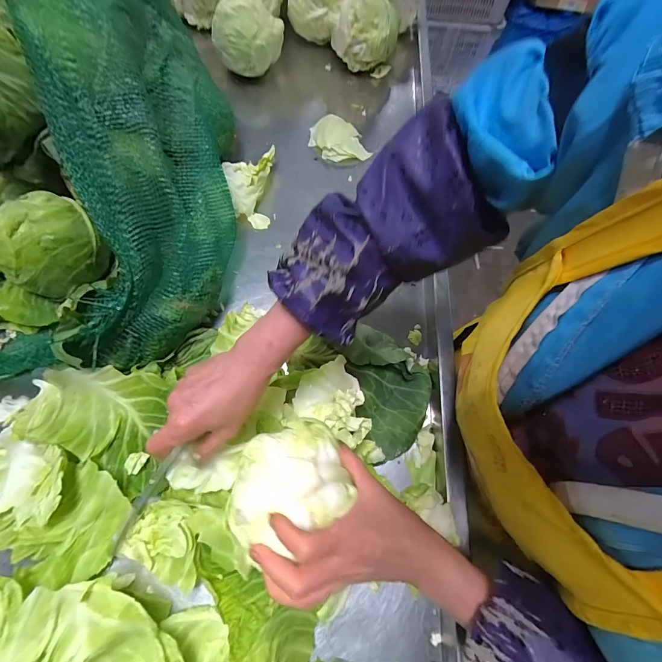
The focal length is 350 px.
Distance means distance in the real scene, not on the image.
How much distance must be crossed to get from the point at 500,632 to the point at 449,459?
0.17 metres

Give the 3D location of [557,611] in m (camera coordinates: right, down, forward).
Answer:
(0.154, 0.190, 0.235)

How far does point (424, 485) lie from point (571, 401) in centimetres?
24.5

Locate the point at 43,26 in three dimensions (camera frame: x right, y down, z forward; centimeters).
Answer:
(-31.4, -33.1, 37.7)

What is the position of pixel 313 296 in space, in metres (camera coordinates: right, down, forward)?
(-0.013, -0.026, 0.261)

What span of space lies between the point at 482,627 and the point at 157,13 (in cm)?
77.5

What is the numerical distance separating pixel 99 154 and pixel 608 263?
1.573 feet

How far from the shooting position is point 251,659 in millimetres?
296

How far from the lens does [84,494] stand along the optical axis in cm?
37.6

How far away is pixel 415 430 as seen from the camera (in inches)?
16.62

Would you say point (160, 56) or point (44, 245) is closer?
point (44, 245)

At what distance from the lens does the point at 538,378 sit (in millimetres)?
207

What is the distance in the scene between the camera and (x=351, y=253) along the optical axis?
256 mm

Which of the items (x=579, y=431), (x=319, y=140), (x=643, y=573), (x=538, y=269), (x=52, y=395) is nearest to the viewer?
(x=643, y=573)

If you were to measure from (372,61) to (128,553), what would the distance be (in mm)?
925

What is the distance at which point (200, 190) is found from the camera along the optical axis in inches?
17.84

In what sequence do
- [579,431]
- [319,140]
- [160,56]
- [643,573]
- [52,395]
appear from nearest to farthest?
1. [643,573]
2. [579,431]
3. [52,395]
4. [160,56]
5. [319,140]

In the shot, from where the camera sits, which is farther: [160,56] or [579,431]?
[160,56]

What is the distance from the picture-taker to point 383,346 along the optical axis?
445mm

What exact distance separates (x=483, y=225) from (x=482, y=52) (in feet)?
8.93

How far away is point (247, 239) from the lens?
21.64 inches

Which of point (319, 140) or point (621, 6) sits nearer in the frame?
point (621, 6)

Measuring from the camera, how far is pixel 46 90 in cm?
38.8
